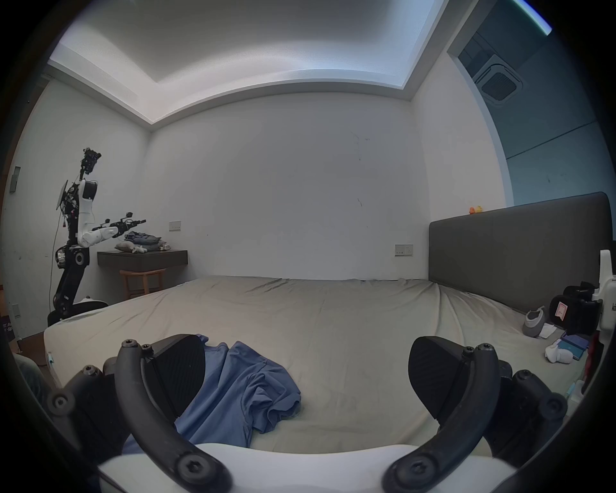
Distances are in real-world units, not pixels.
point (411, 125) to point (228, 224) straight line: 2.02m
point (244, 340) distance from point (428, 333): 0.63m
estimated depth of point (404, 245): 1.42m
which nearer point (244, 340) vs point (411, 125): point (244, 340)
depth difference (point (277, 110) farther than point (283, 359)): 1.01m
